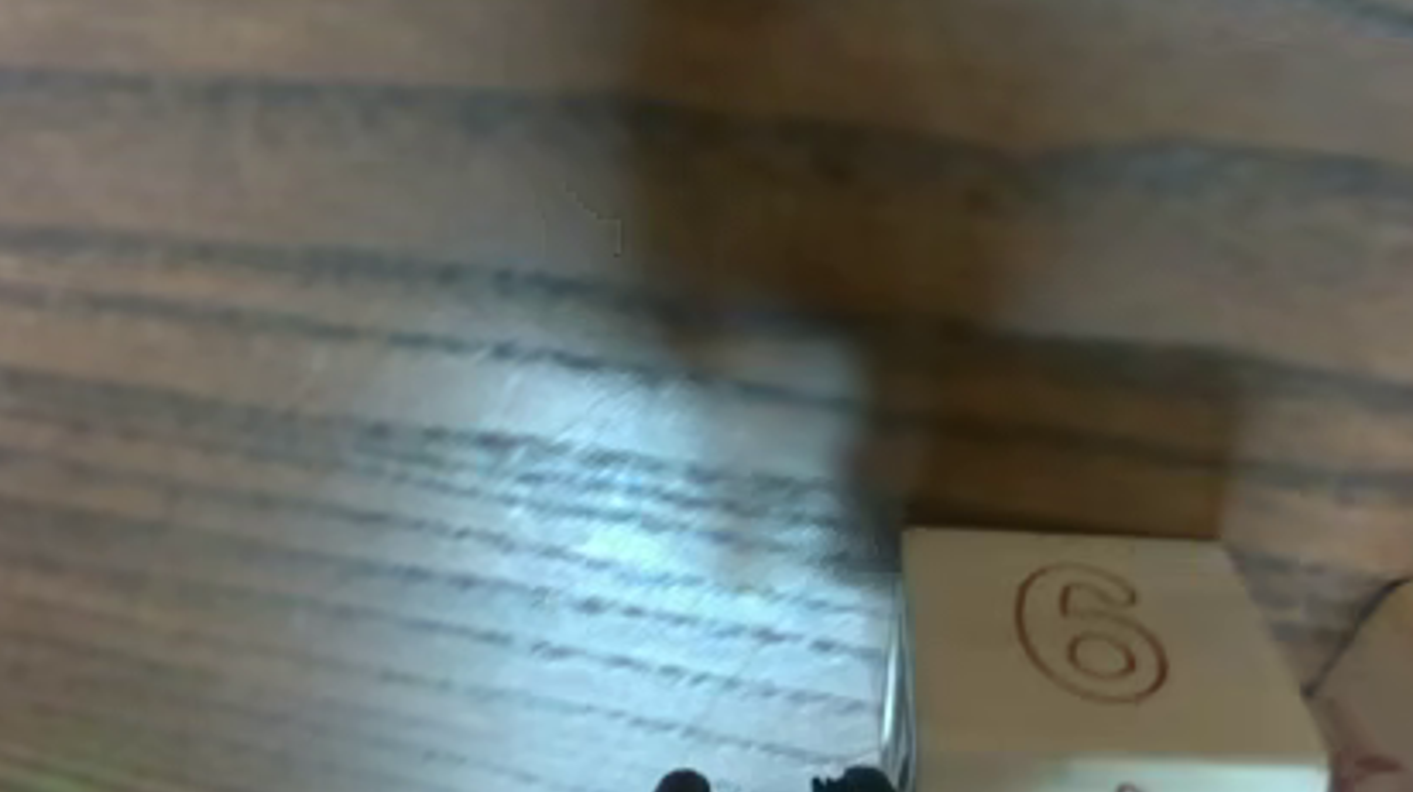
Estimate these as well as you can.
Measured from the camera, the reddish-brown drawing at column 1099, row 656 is 3.6in away.
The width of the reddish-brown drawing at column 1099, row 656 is 0.5in.
